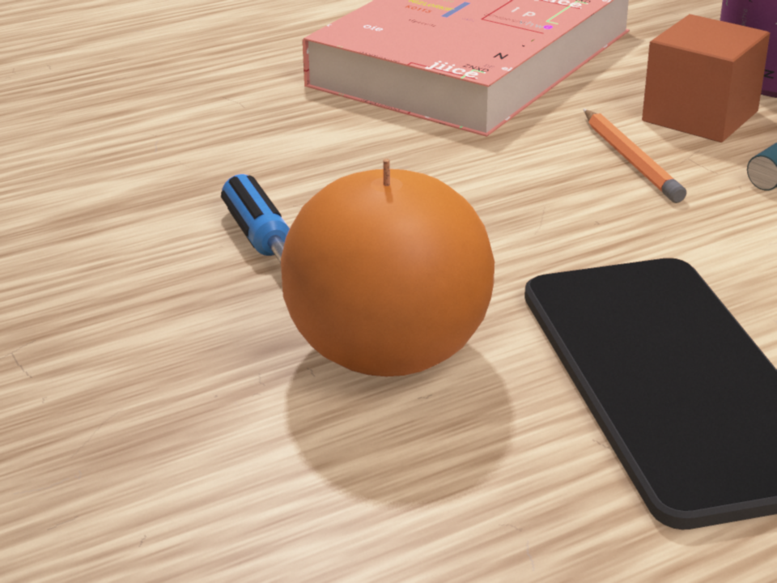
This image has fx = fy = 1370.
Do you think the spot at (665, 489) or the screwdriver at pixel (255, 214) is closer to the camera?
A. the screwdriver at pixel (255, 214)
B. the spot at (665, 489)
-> B. the spot at (665, 489)
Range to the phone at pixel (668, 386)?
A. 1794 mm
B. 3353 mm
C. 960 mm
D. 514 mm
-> D. 514 mm
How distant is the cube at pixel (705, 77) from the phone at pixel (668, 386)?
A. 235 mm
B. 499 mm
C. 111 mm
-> A. 235 mm
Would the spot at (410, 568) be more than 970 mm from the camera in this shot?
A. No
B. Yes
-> A. No
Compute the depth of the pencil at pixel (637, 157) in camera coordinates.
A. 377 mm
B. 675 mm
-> B. 675 mm
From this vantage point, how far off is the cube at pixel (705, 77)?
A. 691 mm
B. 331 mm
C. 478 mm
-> A. 691 mm
